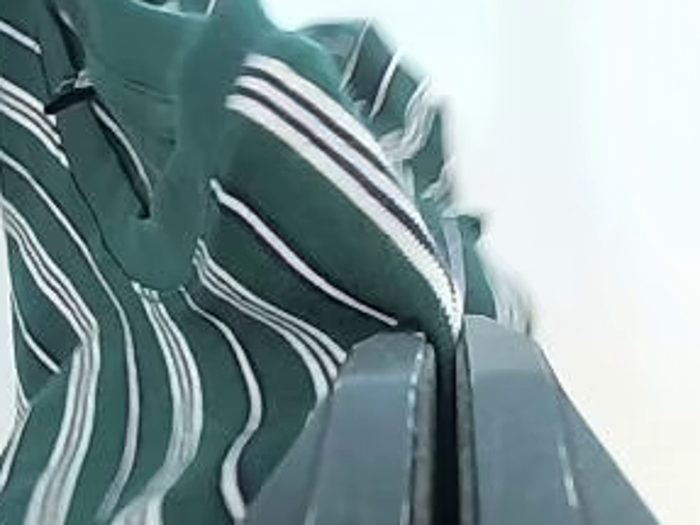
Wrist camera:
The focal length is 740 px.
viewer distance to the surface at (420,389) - 7.5cm
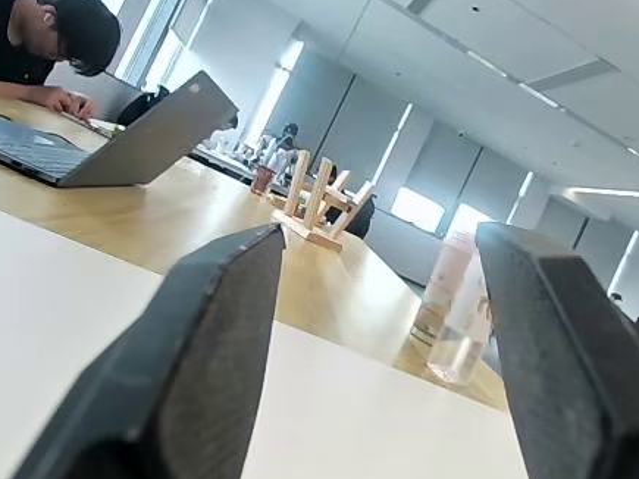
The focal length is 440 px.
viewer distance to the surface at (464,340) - 54.9cm
